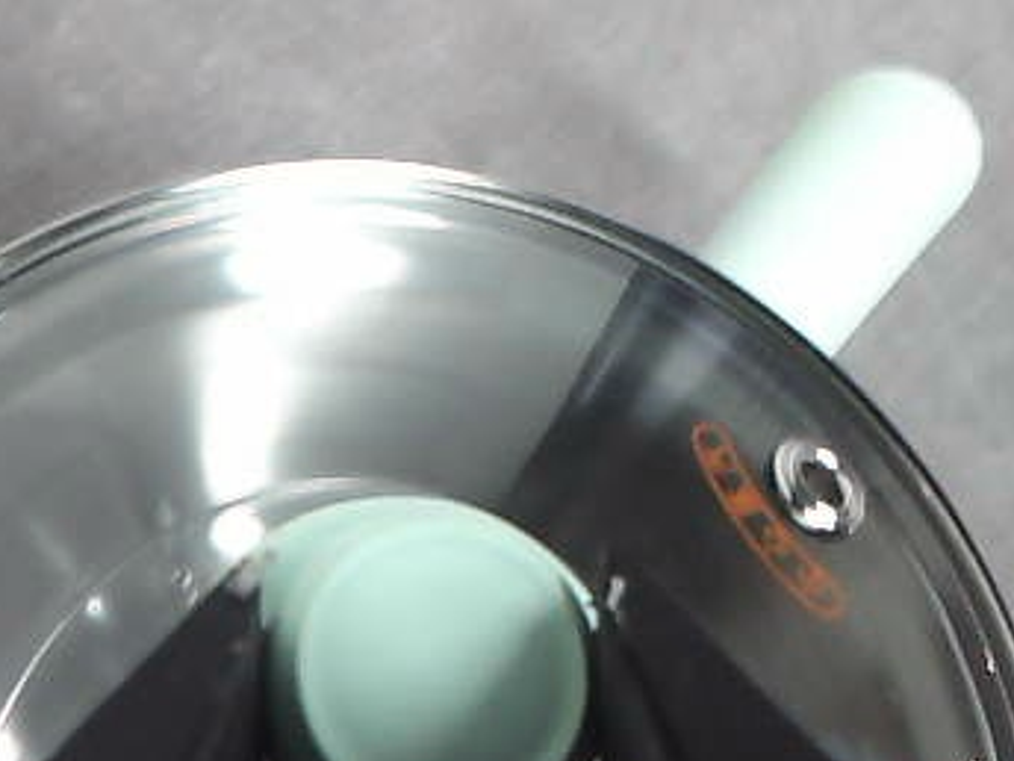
How about the small steam vent, does it exceed 0.024 metres across?
[1] Yes
[2] No
Answer:
[2] No
Pick the nearer of the lid and the smooth rounded green knob.
[1] the lid
[2] the smooth rounded green knob
Answer:
[2] the smooth rounded green knob
